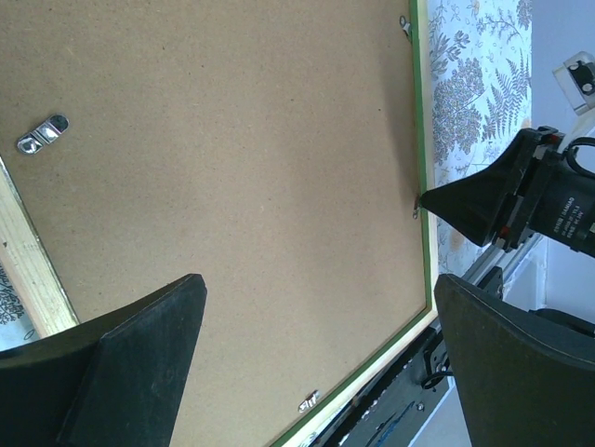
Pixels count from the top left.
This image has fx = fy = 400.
Operator: Where along the depth axis is the spot at column 52, row 123, counting from the camera, in cm?
Robot: 19.0
Operator: Where along the depth axis is the spot at column 361, row 168, counting from the camera, in cm?
Robot: 33.1
Operator: Where along the depth axis is the spot at column 297, row 300, counting from the camera, in cm?
Robot: 31.4
